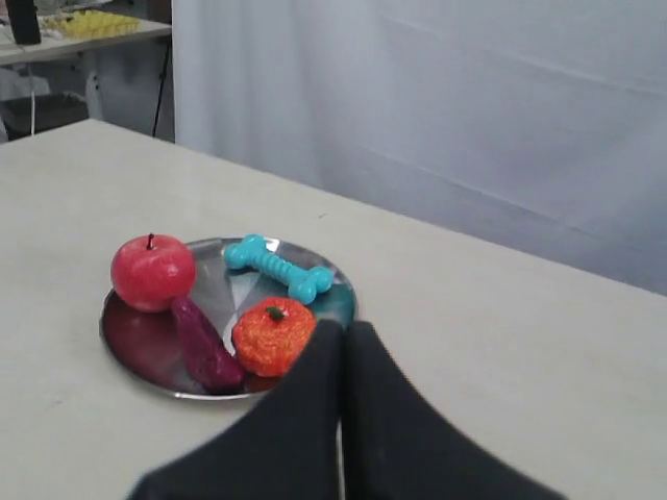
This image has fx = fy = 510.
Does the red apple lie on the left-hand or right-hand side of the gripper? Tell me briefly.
The red apple lies to the gripper's left.
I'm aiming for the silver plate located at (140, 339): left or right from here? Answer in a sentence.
To center on the silver plate, the arm must translate left.
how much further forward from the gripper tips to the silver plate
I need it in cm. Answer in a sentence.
Ignoring sideways offset, the silver plate is ahead of the fingertips along the approach axis by 33.7 centimetres.
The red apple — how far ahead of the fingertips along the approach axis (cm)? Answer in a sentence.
The fingertips would come level with the red apple after a forward move of 36.4 centimetres.
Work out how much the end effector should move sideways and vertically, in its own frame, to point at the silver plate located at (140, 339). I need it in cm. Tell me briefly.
Shift 18.5 centimetres to the left and 20.3 centimetres down.
